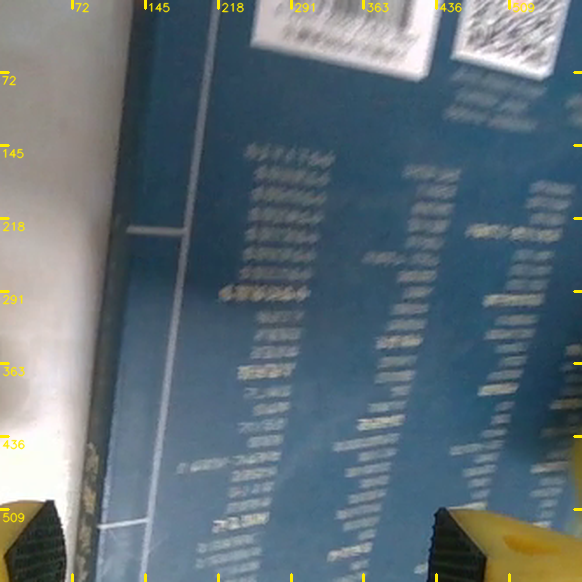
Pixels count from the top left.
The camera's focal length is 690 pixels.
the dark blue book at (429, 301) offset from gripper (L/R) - 3.4cm right
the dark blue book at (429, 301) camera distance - 13.1cm
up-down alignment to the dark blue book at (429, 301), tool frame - 1.2cm up
